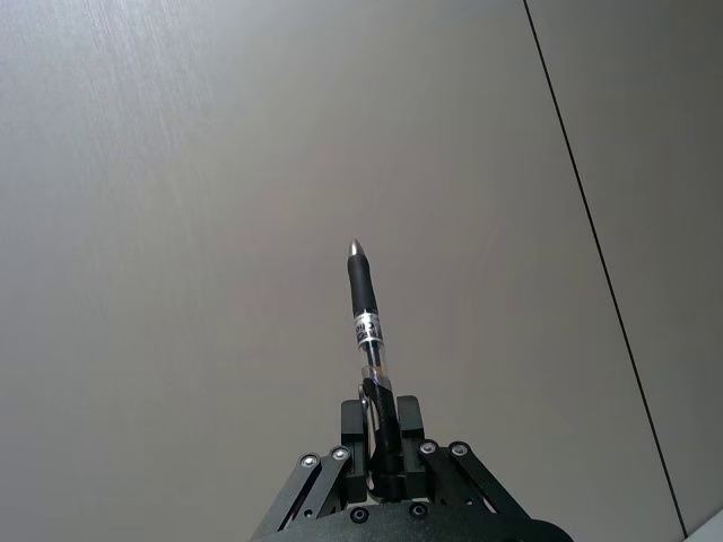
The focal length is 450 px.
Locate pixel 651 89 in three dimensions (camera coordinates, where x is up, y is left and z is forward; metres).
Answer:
(0.219, -0.361, 0.553)

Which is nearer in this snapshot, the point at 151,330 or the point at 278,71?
the point at 151,330

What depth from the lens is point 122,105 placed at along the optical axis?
319 millimetres

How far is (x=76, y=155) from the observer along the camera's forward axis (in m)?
0.30

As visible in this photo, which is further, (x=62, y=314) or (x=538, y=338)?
(x=538, y=338)

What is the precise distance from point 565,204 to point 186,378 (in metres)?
0.40

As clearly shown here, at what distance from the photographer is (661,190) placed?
0.54 m

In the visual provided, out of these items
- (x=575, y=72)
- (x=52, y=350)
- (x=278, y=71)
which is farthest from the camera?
(x=575, y=72)

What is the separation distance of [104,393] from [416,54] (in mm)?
386

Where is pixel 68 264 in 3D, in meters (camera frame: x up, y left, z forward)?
(0.000, 0.197, 0.295)

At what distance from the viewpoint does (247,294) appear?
1.105 ft

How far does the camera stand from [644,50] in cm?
55.8

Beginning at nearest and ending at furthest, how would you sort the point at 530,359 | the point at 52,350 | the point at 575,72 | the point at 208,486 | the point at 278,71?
the point at 52,350 → the point at 208,486 → the point at 278,71 → the point at 530,359 → the point at 575,72

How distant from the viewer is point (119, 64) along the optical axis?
0.32m

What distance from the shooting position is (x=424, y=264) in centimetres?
39.8

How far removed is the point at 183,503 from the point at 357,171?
284 mm

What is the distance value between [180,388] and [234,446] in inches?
2.26

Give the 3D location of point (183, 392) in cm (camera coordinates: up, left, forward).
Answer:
(-9.0, 12.7, 31.2)

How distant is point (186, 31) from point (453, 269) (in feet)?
0.97

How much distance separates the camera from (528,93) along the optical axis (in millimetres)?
472

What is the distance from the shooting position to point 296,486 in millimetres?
138

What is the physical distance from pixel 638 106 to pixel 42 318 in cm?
64.3

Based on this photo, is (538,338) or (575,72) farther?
(575,72)
